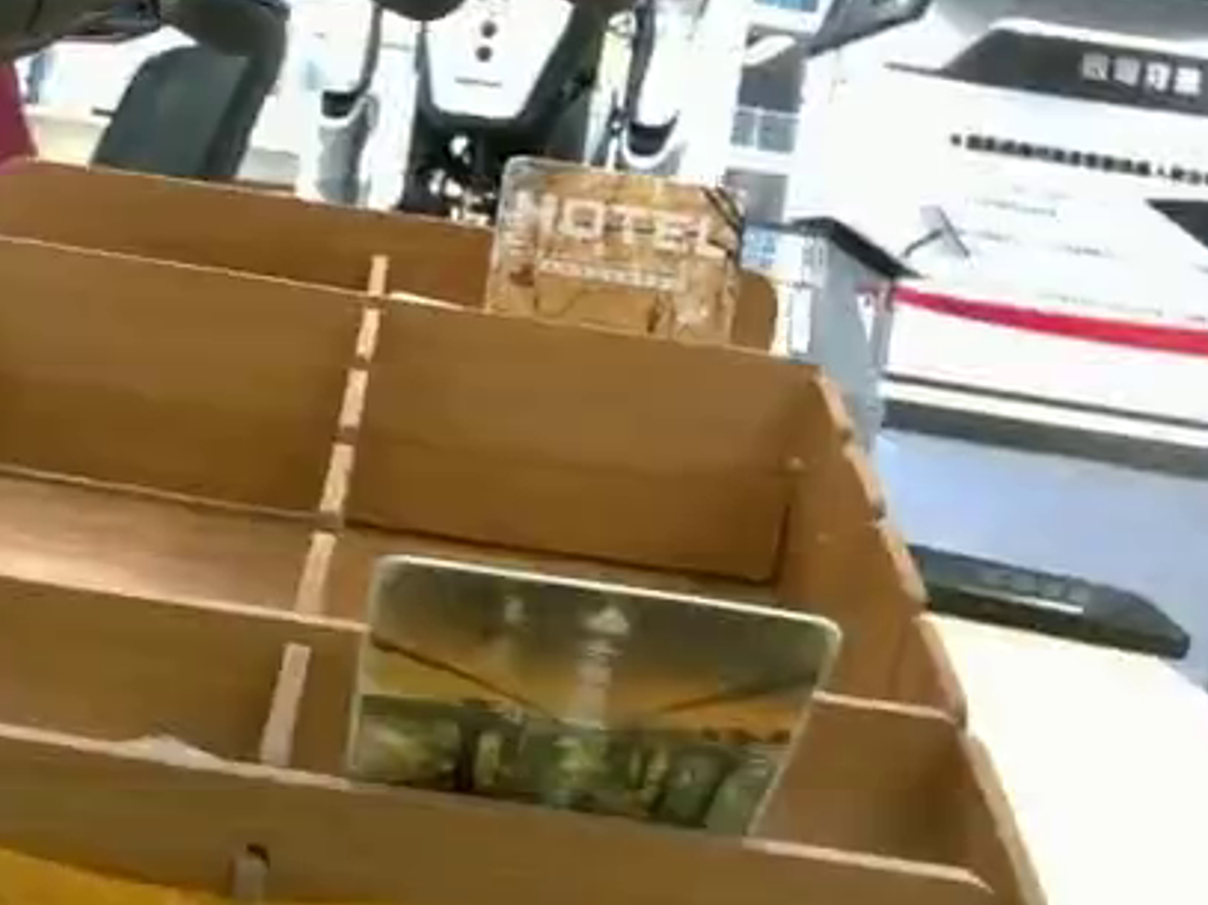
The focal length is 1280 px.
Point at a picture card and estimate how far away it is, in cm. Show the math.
Location: (592, 686)
Opposite edges: (361, 663), (796, 726)
Size in the image = √((796 - 361)² + (726 - 663)²) = 440 px
Real size ≈ 4.5 cm
Depth = focal length × real size / size in the image = 1280 × 4.5 / 440 = 13.1 cm
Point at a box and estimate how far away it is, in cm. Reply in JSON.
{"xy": [57, 363], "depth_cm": 24.1}
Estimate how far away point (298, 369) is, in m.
0.240
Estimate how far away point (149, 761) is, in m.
0.136
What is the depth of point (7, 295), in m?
0.240
